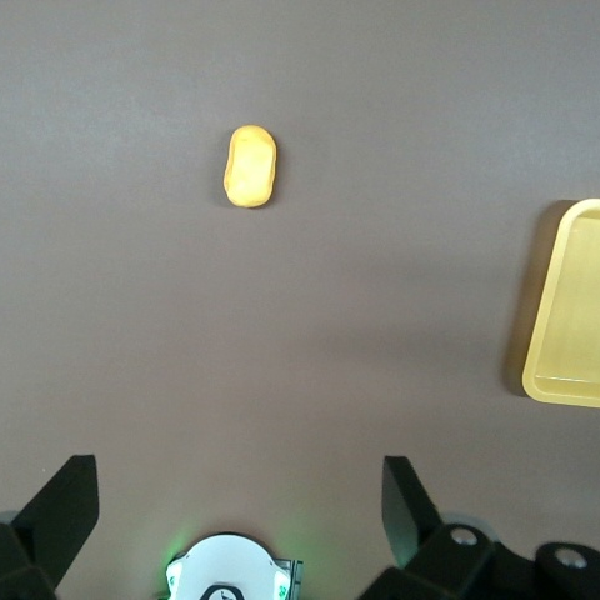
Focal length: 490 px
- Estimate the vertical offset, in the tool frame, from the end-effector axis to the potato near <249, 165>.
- 18.6cm up
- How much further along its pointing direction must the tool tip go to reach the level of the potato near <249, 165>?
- 40.3cm
